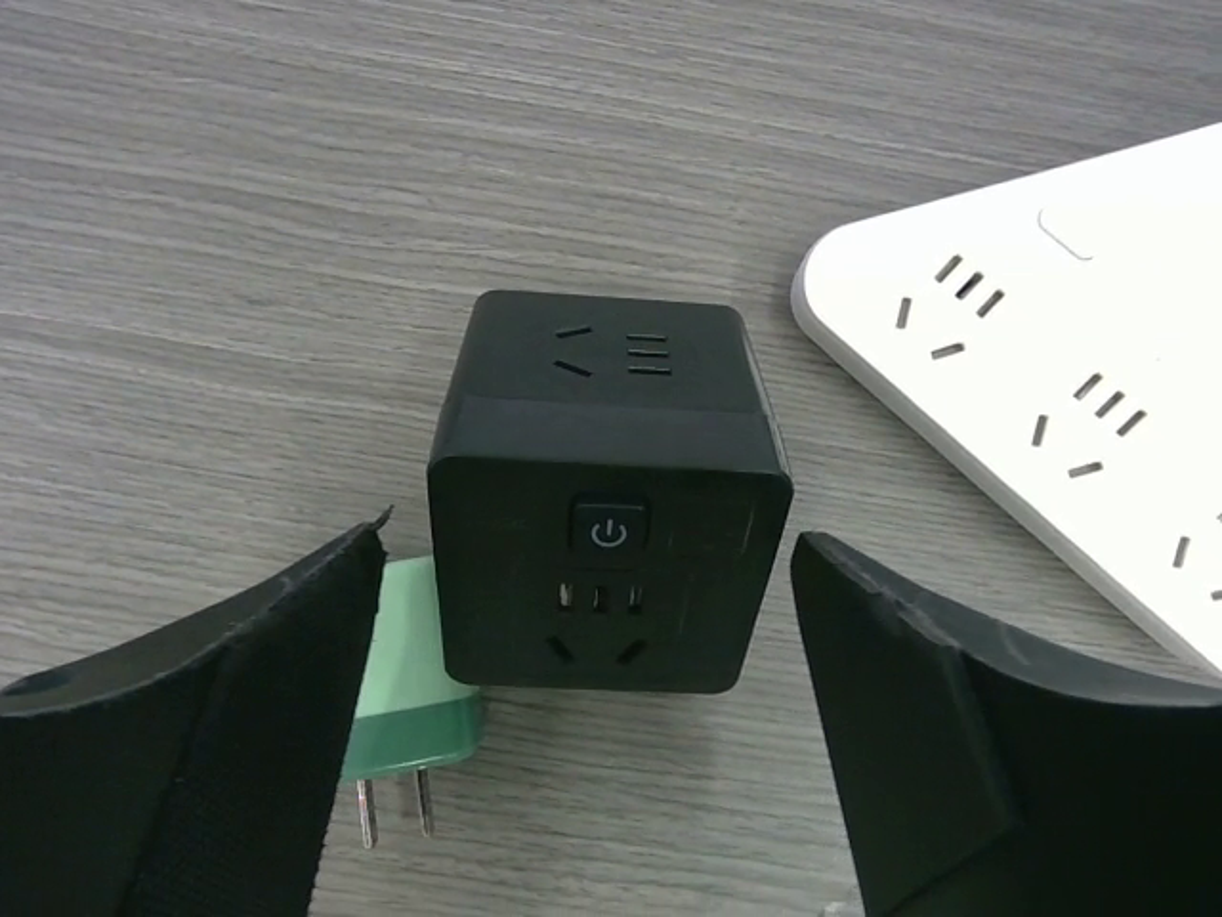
Question: If a visual-servo error is the green plug @ (424, 698)'s pixel position minus the black cube socket @ (608, 488)'s, does the x part of that error point right or left?
Answer: left

Question: If a sheet were pulled sideways across the picture so it covered the black cube socket @ (608, 488) before the green plug @ (424, 698), which side would it come from, right or left?
Answer: right

Question: If you convert top-origin pixel y to y-up coordinates using y' = height - y, which has the smaller y', the green plug @ (424, 698) or the black cube socket @ (608, 488)?
Answer: the green plug

